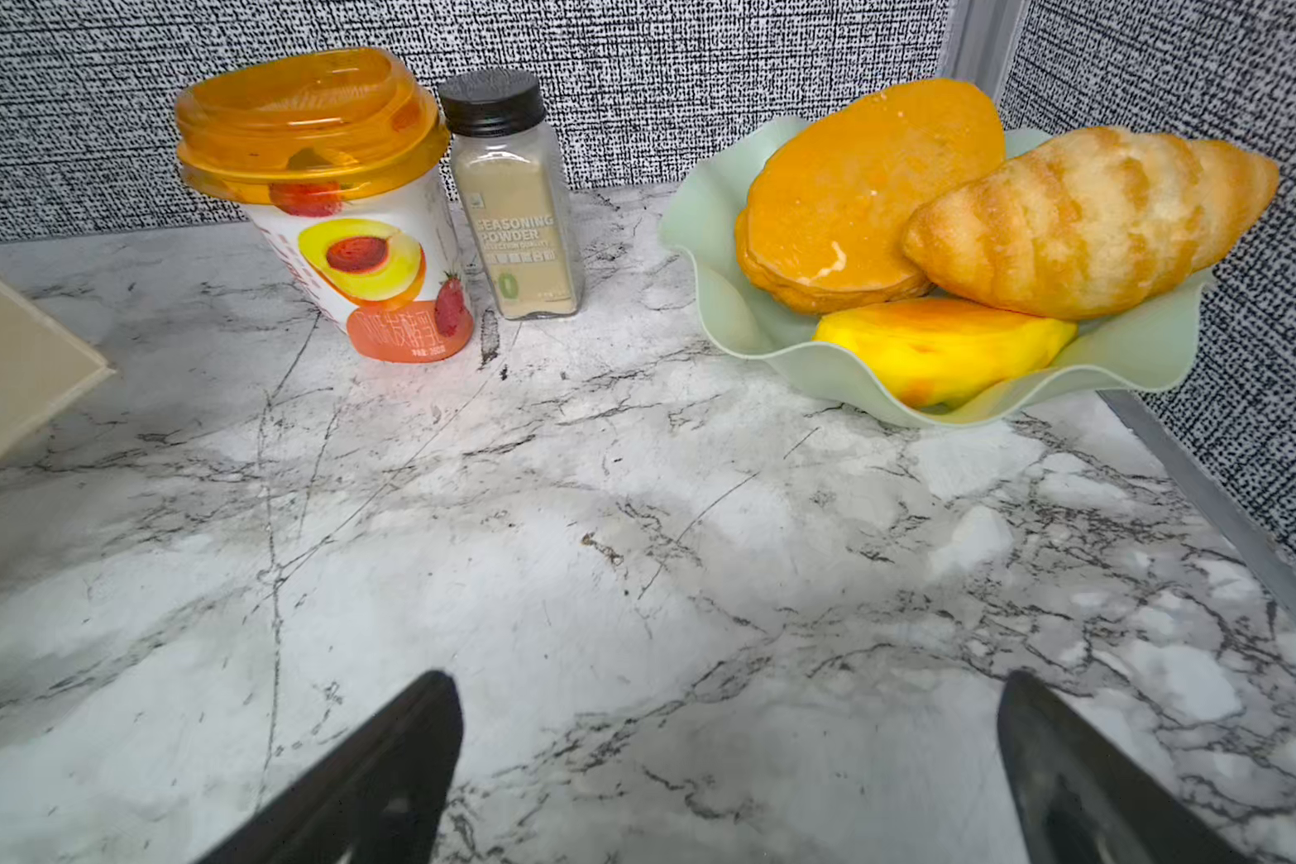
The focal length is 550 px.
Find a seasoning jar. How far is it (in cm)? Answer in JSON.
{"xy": [504, 136], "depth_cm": 24.5}
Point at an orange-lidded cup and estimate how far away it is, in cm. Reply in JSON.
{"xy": [316, 136], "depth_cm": 20.7}
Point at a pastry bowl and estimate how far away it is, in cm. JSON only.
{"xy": [1132, 350], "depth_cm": 20.6}
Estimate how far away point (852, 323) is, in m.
0.233
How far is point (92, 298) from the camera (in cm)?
33.7
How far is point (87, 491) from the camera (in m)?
0.234
